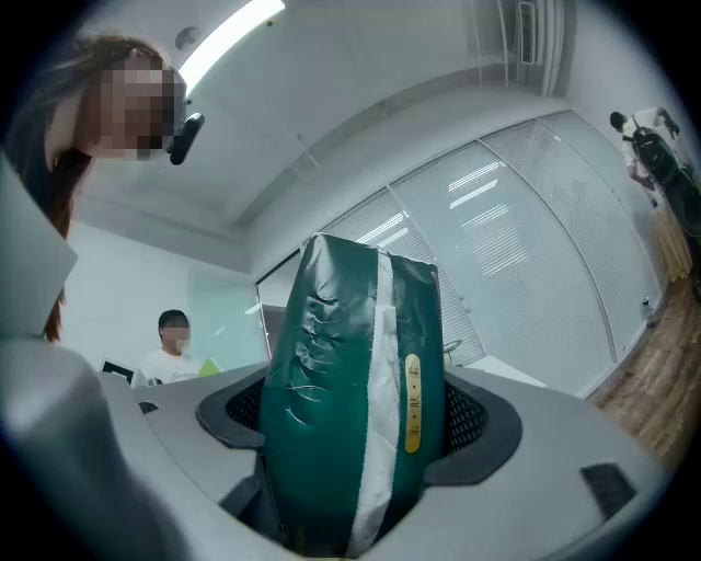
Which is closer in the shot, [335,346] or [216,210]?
[335,346]

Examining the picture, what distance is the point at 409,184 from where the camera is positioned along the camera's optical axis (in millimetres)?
1399

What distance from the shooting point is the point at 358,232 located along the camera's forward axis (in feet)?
5.028

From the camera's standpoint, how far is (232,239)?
213.4 cm

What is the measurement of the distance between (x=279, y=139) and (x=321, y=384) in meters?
2.439

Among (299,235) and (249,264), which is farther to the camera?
(249,264)

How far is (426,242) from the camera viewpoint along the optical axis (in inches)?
48.10

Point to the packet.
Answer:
(328, 361)

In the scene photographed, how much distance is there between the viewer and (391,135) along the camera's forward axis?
1.602 m

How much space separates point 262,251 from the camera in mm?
2078

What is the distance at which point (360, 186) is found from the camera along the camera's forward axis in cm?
160.1

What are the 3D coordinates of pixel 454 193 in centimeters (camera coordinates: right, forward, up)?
(87.2, 119.1, 74.5)

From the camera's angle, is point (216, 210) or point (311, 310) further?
point (216, 210)

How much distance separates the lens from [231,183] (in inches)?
69.09

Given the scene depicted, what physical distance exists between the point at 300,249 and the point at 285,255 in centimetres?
23.2

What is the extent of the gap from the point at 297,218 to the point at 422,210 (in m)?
1.418

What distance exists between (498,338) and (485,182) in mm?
1260

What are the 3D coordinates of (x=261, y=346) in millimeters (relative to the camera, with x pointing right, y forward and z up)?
(-1011, 1645, -740)
